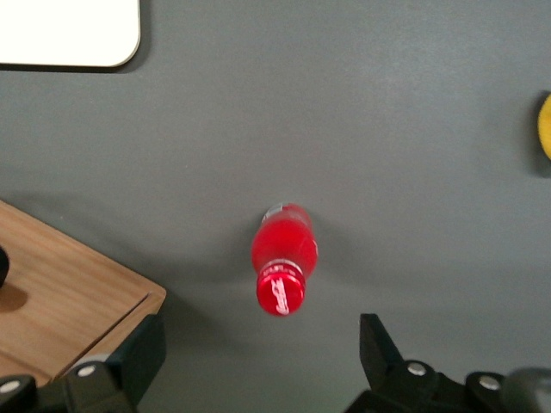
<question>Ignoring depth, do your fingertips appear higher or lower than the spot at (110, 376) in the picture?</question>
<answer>Higher.</answer>
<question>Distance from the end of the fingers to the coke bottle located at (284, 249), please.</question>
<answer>7.0cm.</answer>
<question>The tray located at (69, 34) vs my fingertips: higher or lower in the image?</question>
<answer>Higher.</answer>
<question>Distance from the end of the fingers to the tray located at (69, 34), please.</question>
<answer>35.8cm.</answer>
